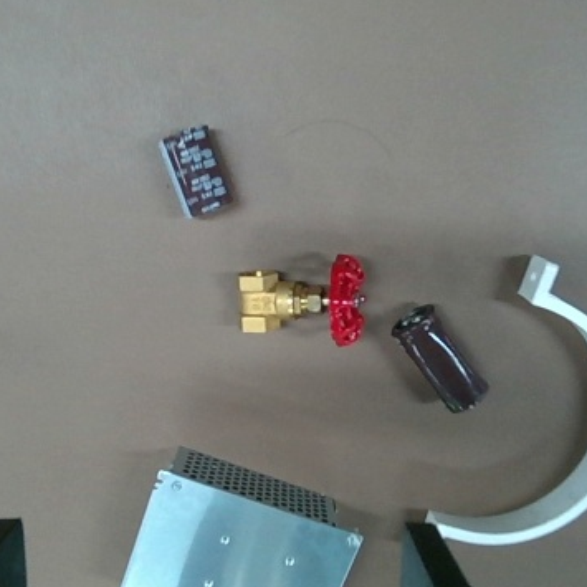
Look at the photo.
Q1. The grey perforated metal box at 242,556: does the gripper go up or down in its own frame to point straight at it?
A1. down

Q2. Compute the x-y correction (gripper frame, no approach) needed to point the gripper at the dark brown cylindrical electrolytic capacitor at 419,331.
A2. right by 10.6cm; up by 3.4cm

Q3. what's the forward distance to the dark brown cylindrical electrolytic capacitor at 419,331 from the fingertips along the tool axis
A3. 21.2cm

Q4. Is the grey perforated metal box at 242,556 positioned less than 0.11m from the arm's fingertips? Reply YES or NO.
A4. NO

